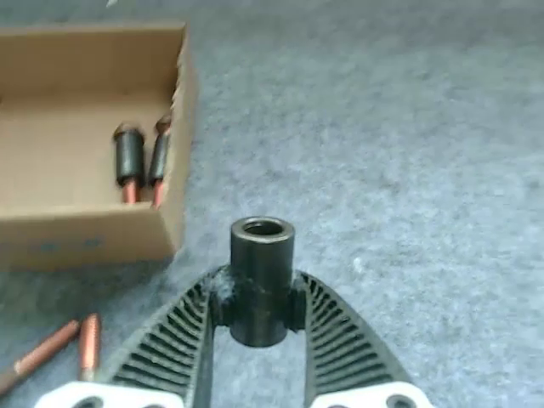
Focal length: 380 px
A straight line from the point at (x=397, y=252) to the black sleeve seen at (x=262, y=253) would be 139 millimeters long.
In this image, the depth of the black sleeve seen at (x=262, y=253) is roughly 101 millimeters.
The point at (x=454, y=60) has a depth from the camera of 316 millimeters.
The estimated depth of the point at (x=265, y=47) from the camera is 332 millimeters.
